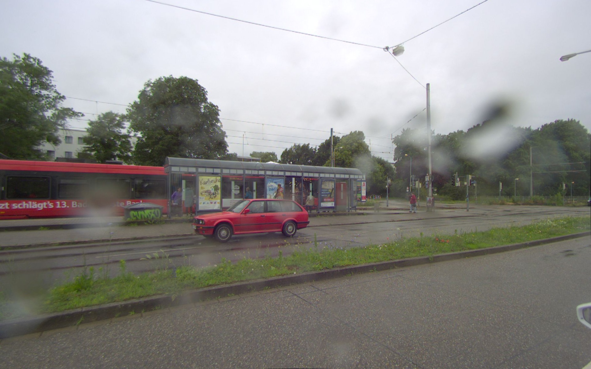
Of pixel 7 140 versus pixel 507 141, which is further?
pixel 507 141

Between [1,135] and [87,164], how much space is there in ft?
79.9

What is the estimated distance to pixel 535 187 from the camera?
73.1 metres

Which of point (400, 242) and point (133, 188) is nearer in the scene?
point (400, 242)

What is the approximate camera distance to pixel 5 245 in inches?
360

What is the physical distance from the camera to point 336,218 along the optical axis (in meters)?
17.1

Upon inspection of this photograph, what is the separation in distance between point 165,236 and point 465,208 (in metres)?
27.2

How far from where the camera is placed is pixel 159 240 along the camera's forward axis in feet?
47.8

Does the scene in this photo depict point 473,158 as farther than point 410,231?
Yes

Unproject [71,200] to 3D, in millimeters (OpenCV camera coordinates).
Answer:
(-13007, 752, 17431)

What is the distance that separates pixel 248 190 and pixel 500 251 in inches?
518

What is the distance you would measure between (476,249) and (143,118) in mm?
50328

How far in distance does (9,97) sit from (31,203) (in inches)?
913

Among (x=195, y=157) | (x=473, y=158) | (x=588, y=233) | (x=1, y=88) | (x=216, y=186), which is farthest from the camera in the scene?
(x=473, y=158)

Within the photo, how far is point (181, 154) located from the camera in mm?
43856

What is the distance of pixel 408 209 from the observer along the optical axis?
2419 centimetres

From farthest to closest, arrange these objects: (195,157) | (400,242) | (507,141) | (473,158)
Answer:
(473,158)
(507,141)
(195,157)
(400,242)

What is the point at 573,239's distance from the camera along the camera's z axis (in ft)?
30.5

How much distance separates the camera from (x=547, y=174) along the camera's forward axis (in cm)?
7056

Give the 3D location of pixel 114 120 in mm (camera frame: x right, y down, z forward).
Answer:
(-31337, -10865, 51695)

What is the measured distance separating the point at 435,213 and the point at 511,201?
3249 cm

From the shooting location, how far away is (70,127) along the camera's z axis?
193ft

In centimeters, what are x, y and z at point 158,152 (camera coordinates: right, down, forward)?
(-2004, -470, 4377)
